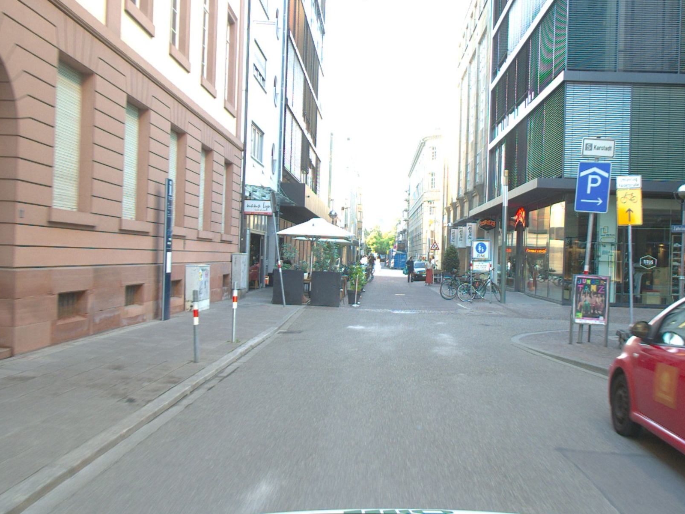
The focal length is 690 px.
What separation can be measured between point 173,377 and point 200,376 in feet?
1.10

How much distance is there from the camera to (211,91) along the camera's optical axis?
1860 cm

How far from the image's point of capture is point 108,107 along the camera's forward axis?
38.5 ft

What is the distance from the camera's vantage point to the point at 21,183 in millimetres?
8998

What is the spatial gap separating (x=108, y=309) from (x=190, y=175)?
571 centimetres

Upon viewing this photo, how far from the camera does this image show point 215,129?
19.2 m

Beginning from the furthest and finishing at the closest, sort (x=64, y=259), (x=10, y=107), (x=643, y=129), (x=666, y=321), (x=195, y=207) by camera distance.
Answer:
(x=643, y=129)
(x=195, y=207)
(x=64, y=259)
(x=10, y=107)
(x=666, y=321)

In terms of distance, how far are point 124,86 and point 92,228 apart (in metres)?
2.72

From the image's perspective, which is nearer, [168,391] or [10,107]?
[168,391]

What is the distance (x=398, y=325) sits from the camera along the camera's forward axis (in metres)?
15.9

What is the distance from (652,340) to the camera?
18.9ft

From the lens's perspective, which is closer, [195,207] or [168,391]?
[168,391]

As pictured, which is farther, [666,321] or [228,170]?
[228,170]

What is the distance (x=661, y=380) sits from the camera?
556cm

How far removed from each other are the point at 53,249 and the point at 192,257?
24.2ft

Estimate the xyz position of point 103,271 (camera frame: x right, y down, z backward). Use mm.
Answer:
(-3979, 237, -11630)

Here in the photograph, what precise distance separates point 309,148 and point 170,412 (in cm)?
3768

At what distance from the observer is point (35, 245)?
30.9 feet

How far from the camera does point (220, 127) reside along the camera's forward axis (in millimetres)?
19532

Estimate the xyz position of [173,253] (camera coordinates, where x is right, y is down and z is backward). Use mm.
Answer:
(-3799, -65, -15684)

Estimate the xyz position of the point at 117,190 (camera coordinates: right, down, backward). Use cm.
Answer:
(-395, -111, -1225)

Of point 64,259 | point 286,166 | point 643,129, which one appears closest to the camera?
point 64,259

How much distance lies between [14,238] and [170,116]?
22.0 feet
